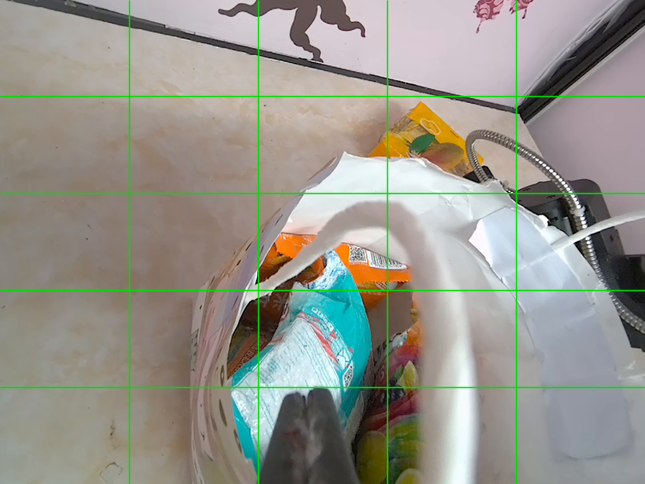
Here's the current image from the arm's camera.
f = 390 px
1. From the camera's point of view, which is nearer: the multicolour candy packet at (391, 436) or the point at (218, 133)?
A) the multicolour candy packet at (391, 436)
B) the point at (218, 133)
A)
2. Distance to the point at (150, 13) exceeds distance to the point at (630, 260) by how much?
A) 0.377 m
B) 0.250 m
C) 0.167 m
C)
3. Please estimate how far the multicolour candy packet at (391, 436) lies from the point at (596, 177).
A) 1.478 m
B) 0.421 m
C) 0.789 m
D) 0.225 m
C)
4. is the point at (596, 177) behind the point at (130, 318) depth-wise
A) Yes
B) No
A)
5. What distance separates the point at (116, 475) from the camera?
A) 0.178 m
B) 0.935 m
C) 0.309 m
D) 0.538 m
C)
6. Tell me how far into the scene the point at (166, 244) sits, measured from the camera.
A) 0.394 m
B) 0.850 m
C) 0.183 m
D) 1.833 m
A)
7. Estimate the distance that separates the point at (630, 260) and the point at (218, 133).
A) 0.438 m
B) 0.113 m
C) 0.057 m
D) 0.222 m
A)
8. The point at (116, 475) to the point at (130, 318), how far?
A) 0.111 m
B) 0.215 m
A)
